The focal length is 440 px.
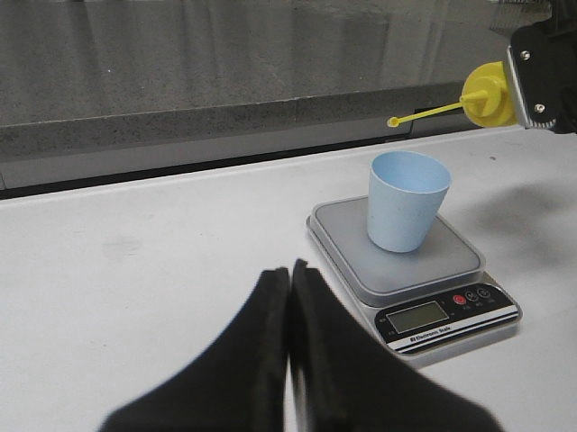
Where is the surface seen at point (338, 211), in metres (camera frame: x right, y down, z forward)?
(0.056, 0.018, 0.499)

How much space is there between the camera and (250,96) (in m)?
0.604

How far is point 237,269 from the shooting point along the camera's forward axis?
1.533ft

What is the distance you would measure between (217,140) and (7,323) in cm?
32.5

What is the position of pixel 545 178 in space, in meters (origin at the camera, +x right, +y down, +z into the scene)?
(0.379, -0.026, 0.659)

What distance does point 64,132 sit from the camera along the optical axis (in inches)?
20.40

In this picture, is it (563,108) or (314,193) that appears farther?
(314,193)

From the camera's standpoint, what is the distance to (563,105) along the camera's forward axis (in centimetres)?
34.5

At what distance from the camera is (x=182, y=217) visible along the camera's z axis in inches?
21.01

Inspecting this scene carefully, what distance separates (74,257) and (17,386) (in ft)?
0.482

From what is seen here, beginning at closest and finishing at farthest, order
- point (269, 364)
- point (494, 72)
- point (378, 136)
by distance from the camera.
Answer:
point (269, 364) → point (494, 72) → point (378, 136)

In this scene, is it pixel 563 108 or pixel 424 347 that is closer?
pixel 563 108

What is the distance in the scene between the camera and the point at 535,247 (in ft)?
1.730

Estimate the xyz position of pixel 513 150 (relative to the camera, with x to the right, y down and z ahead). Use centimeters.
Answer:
(36.7, -7.4, 73.0)

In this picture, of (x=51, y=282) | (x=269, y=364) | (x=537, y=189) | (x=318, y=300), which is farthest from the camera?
(x=537, y=189)

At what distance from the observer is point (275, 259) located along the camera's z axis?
1.582ft

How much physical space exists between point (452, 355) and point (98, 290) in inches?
13.15

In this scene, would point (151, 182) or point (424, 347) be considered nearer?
point (424, 347)

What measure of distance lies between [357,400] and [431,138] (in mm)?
739

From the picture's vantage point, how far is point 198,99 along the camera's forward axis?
58.5 cm

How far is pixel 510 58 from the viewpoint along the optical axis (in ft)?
1.157

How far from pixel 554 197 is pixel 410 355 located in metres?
0.387

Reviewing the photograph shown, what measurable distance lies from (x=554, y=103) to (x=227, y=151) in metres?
0.407
